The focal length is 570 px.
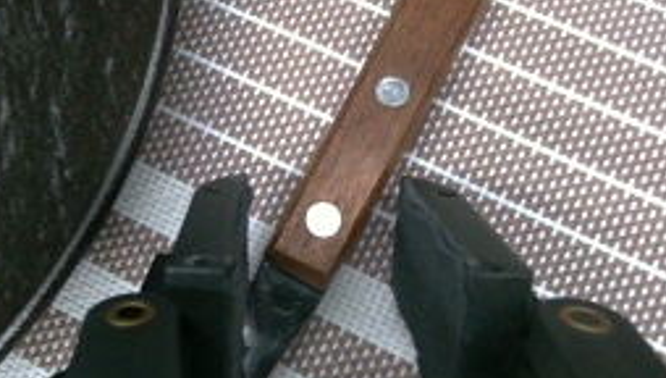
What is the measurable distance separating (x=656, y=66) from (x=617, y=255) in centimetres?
4.0

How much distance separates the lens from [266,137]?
0.118 metres

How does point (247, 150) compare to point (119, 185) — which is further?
point (247, 150)

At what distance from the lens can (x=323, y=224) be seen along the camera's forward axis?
0.288ft

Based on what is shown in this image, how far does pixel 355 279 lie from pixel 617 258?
5.1 centimetres

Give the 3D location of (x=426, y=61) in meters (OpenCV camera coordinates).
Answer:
(0.015, -0.020, 0.093)

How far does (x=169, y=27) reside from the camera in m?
0.096

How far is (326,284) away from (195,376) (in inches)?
1.05

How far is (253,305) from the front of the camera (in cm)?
8.8

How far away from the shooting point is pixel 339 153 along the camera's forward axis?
0.295 ft

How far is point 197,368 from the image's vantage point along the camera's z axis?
68mm

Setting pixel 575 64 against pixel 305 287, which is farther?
pixel 575 64

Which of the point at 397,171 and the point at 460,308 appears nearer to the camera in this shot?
the point at 460,308

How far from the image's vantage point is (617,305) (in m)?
0.117

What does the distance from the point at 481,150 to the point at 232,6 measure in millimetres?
61

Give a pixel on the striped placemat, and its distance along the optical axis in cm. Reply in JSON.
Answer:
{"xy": [630, 127], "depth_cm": 12.2}

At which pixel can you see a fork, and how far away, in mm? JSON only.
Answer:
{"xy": [394, 87], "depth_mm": 92}

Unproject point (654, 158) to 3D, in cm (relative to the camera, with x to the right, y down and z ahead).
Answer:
(6.4, -0.6, 12.2)

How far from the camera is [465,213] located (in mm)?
83
